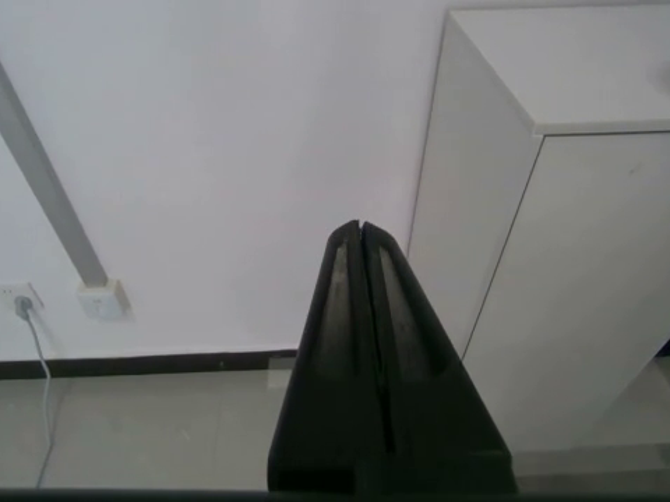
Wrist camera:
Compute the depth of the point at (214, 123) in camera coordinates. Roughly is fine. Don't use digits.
Sixty-four centimetres.
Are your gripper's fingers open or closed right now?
They are closed, with the tips together.
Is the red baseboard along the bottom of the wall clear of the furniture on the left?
The baseboard is black, not red, and no furniture stands against it on the left.
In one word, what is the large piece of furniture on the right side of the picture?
Cabinet
